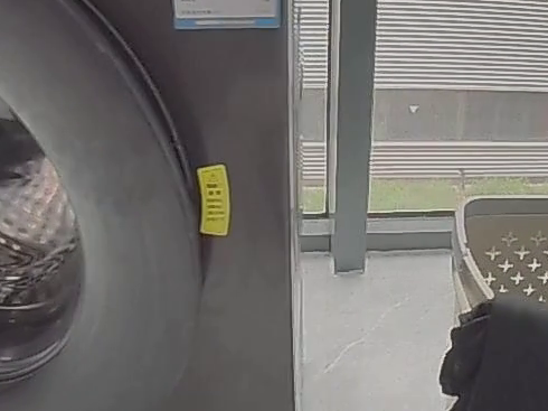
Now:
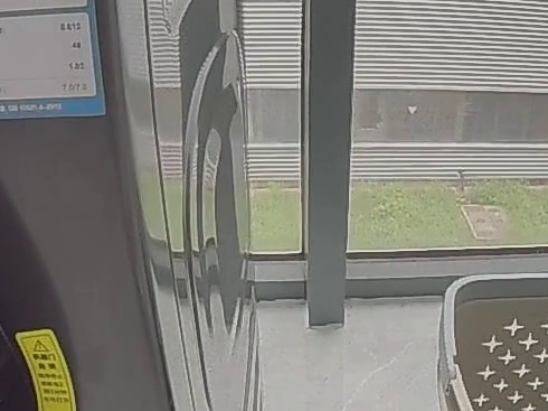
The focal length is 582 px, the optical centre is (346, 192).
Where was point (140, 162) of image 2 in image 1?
[292, 58]
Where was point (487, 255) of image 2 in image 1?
hidden
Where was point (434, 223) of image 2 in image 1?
[441, 187]
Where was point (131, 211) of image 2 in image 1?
[285, 86]
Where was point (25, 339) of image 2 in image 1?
[202, 175]
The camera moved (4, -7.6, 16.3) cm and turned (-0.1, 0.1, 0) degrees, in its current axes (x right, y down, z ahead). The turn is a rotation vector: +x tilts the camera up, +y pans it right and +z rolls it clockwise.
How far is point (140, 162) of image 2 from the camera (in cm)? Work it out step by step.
In image 1: (292, 58)
Lens distortion: too large to triangulate
Estimated depth ≈ 20.6 cm
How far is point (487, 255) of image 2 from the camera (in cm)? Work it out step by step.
In image 1: hidden, so can't triangulate
Estimated depth ≈ 116.8 cm
